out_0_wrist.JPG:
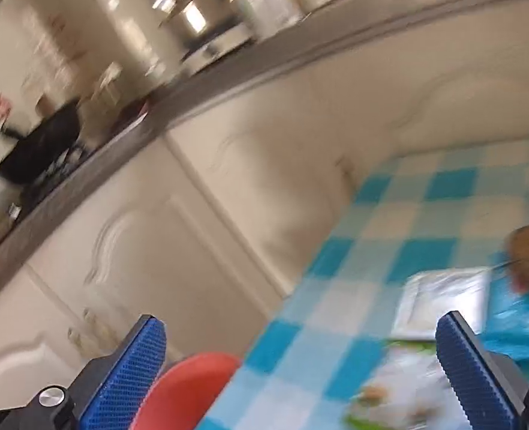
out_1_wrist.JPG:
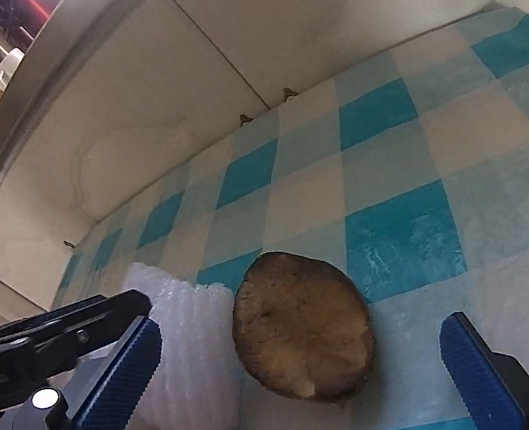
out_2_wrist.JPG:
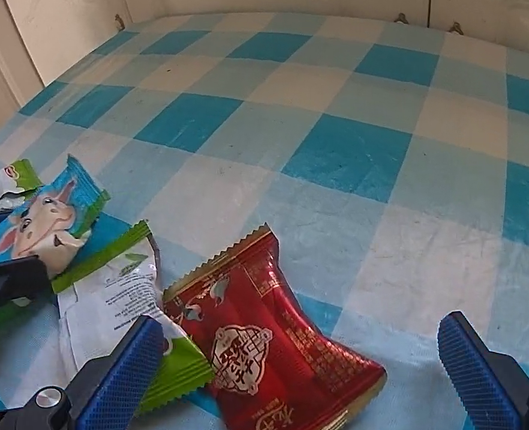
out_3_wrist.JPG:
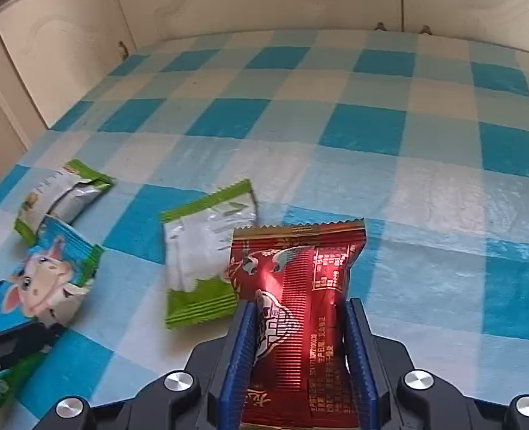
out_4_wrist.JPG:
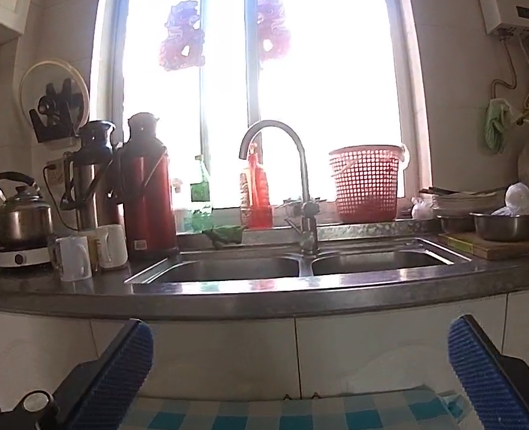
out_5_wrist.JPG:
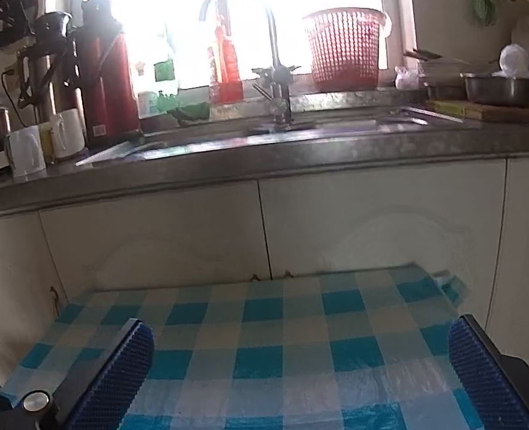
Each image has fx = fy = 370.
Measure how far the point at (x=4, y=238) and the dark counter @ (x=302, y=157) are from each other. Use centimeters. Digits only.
59
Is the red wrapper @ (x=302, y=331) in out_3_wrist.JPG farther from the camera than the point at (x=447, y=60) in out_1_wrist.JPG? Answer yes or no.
no
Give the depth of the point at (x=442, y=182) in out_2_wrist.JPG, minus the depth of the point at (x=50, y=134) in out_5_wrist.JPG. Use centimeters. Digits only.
-57
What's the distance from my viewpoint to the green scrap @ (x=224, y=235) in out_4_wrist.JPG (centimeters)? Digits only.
112
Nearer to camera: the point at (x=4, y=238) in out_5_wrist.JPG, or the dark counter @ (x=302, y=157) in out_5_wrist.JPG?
dark counter @ (x=302, y=157) in out_5_wrist.JPG
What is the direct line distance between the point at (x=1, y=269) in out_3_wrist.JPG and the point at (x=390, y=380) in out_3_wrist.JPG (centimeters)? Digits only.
28
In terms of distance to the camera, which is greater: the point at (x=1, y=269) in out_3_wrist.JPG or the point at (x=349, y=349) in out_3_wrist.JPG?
point at (x=1, y=269) in out_3_wrist.JPG
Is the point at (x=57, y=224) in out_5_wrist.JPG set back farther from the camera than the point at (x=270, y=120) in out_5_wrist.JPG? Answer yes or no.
no
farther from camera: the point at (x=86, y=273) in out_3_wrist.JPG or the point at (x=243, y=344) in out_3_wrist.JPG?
point at (x=86, y=273) in out_3_wrist.JPG
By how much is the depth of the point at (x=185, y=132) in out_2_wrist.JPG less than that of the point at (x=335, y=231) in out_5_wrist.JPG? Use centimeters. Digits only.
33
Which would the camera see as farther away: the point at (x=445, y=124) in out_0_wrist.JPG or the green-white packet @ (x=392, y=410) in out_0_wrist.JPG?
point at (x=445, y=124) in out_0_wrist.JPG
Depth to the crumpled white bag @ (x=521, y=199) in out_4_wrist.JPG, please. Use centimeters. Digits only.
67
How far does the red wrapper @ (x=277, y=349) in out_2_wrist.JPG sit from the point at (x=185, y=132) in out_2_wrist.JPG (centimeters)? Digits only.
16
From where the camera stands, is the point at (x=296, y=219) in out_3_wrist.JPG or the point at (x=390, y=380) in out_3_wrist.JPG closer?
point at (x=390, y=380) in out_3_wrist.JPG
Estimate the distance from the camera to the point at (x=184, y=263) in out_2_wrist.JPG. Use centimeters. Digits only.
16
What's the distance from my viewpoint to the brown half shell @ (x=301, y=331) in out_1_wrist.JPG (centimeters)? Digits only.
13
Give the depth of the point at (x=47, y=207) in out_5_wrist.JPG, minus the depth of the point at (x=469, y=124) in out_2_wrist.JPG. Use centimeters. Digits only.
38
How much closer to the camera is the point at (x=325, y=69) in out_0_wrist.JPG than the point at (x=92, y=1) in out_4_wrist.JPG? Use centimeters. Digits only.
68
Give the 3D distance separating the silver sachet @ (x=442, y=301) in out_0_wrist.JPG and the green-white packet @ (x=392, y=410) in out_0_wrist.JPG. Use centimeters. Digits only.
9
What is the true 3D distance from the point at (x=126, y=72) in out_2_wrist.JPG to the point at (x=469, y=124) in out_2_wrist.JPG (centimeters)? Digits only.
29
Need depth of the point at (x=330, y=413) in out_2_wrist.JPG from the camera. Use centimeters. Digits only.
10
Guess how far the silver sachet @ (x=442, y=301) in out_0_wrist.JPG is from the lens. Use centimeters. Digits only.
24
